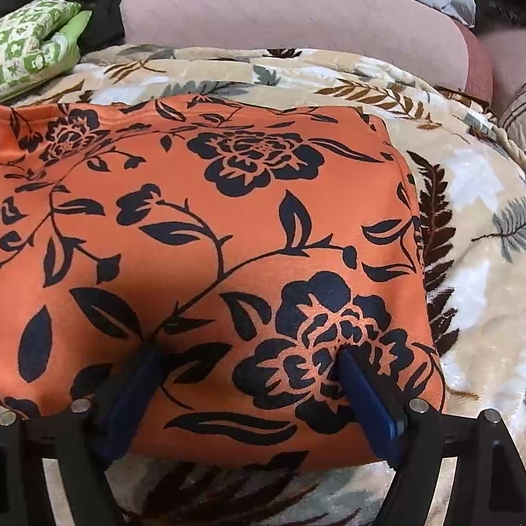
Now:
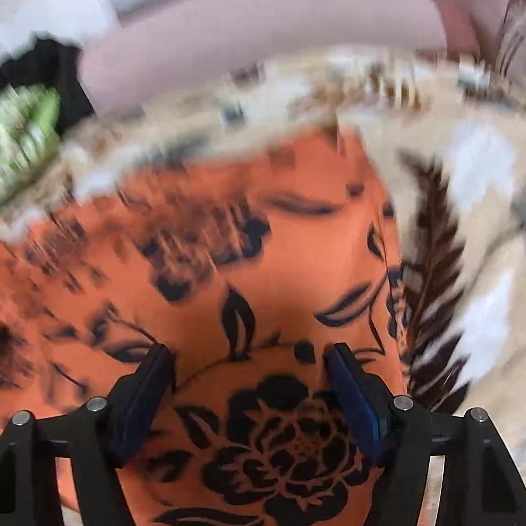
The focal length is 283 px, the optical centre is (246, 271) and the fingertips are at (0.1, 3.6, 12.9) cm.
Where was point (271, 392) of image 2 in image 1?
[321, 287]
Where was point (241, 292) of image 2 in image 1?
[299, 199]
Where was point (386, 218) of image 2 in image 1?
[409, 182]
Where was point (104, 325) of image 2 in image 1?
[145, 206]
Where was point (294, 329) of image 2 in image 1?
[343, 237]
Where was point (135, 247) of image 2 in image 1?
[186, 146]
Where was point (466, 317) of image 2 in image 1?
[456, 280]
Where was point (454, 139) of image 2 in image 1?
[456, 157]
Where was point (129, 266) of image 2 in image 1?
[179, 160]
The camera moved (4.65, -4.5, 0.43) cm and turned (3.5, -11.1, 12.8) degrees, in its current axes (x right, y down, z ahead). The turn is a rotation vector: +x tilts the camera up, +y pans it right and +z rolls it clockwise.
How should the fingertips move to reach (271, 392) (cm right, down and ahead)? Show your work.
In image 1: (321, 287)
Lens distortion: small
Without the rotation = (321, 287) rotated by (-3.5, 11.1, -12.8) degrees = (388, 281)
Disparity in x = 388 - 271 = 117 px
Pixels from centre = 388 - 246 = 142 px
Depth = (focal length * move right - pixels from centre * move ahead) / disparity = (283 * 4.65 - 142 * 0.43) / 117 = (1315.95 - 61.06) / 117 = 1254.89 / 117 = 10.7 cm
Right of the camera: about 1.0 cm
Down from the camera: about 4.9 cm
From the fingertips = (right, down, depth) - fingertips = (1.0, 4.9, 10.7) - (0.1, 3.6, 12.9) = (0.9, 1.3, -2.2) cm
Between the fingers? yes
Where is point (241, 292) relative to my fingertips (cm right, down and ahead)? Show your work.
In image 1: (299, 199)
Lens distortion: small
Without the rotation = (299, 199) rotated by (-3.5, 11.1, -12.8) degrees = (340, 197)
Disparity in x = 340 - 241 = 99 px
Pixels from centre = 340 - 246 = 94 px
Depth = (focal length * move right - pixels from centre * move ahead) / disparity = (283 * 4.65 - 94 * 0.43) / 99 = (1315.95 - 40.42) / 99 = 1275.53 / 99 = 12.9 cm
Right of the camera = (x - centre x) * depth / focal length = (241 - 246) * 12.9 / 283 = -0.2 cm
Down from the camera = (y - centre y) * depth / focal length = (292 - 271) * 12.9 / 283 = 1.0 cm
From the fingertips = (right, down, depth) - fingertips = (-0.2, 1.0, 12.9) - (0.1, 3.6, 12.9) = (-0.3, -2.6, 0.0) cm
Between the fingers? no
